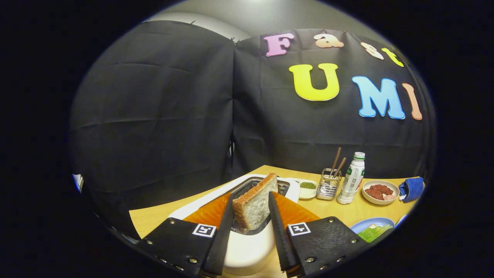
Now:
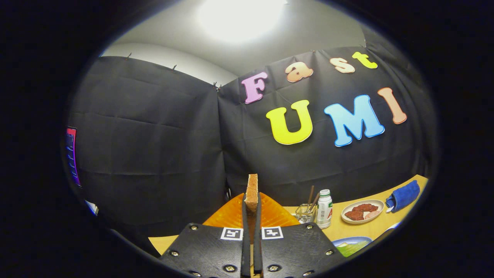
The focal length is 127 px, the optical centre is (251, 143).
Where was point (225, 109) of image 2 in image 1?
[241, 59]
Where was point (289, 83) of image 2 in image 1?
[317, 47]
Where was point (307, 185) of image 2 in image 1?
[326, 149]
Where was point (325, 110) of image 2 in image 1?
[353, 79]
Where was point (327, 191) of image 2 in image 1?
[362, 154]
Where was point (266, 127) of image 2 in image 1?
[287, 79]
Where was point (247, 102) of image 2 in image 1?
[268, 54]
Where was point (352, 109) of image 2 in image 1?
[379, 86]
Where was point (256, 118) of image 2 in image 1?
[276, 70]
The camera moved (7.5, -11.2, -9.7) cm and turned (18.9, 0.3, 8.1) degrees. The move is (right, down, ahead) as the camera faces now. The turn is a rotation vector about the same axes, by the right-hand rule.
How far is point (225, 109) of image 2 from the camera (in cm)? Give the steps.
In image 1: (241, 59)
Lens distortion: too large to triangulate
Estimated depth ≈ 118.6 cm
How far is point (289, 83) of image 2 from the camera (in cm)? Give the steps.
In image 1: (317, 47)
Lens distortion: too large to triangulate
Estimated depth ≈ 89.7 cm
